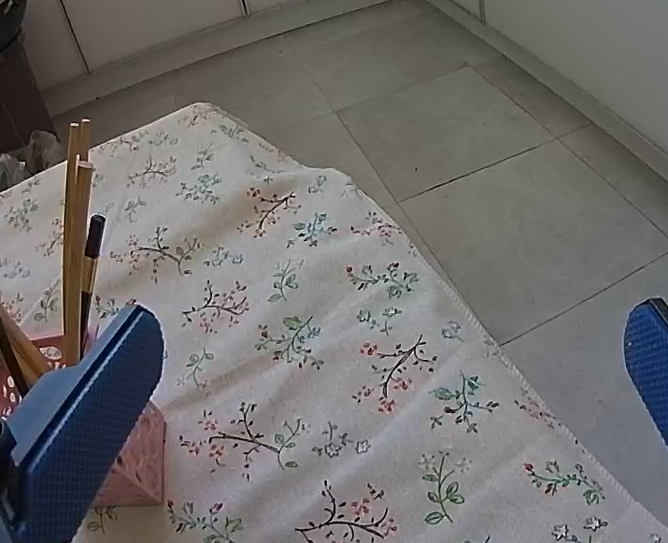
### Relative to the camera, is the chopsticks near column 74, row 244 farther off than the cloth near column 368, row 468? Write 1 for yes and 0 for no.
0

### Tell me whether point column 352, row 50 is closer to the camera than point column 491, row 30. Write 1 for yes and 0 for no.
0

### What's the difference between how far point column 240, row 36 is and how far the basket near column 139, row 468 is from the camera?
I'd say 0.965m.

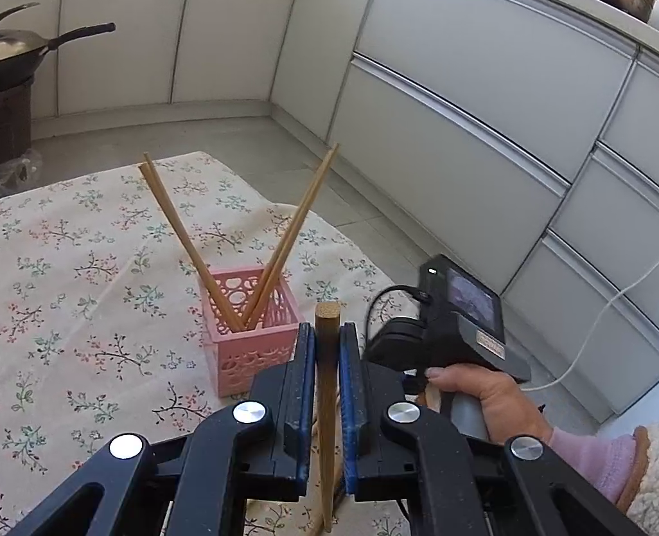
### Relative to the camera, is the pink lattice basket near column 240, row 359 farther off than point column 530, row 35? Write 1 for yes and 0 for no.
0

### Tell me whether point column 299, row 83 is closer to the camera than point column 277, row 209. Write 1 for yes and 0 for no.
0

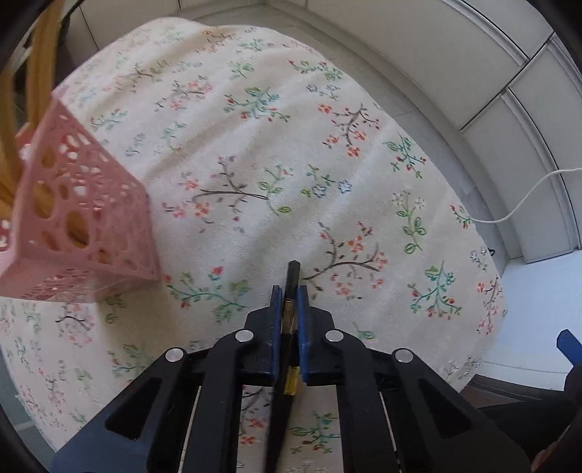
### Relative to the camera, is point column 251, row 235 farther off than point column 379, row 385? Write 1 for yes and 0 for no.
1

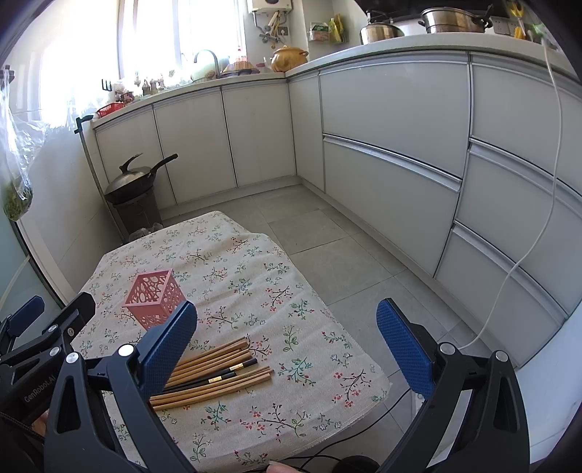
### Relative to the camera, is point column 232, row 405 farther off than the chopsticks near column 215, row 375? Write 1 for yes and 0 for no.
0

